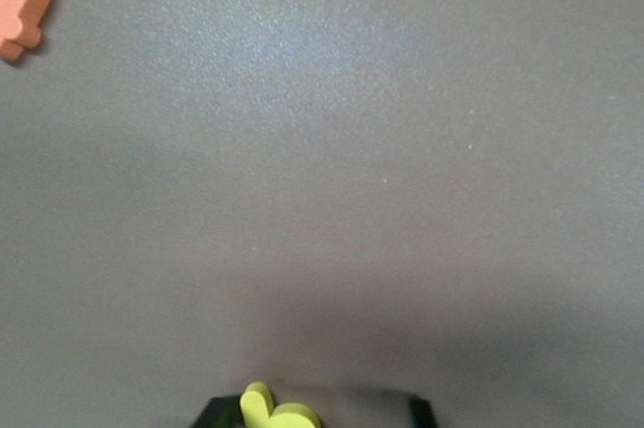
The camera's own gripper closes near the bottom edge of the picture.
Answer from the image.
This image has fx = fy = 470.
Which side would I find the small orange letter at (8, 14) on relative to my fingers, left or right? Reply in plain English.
left

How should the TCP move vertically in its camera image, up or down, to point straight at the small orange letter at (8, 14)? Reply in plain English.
Up, as the camera sees it.

